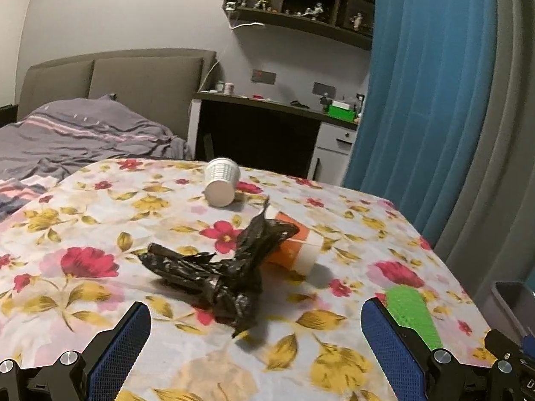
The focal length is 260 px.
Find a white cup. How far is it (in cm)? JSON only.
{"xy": [221, 182], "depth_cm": 42.1}
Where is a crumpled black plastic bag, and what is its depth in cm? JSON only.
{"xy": [217, 269], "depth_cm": 24.6}
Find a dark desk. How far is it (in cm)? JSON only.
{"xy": [259, 131], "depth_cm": 153.0}
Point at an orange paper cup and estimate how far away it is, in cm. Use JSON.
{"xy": [296, 248], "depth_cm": 29.0}
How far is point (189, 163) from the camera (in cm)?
62.3
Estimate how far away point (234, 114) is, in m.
1.552
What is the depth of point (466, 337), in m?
0.250
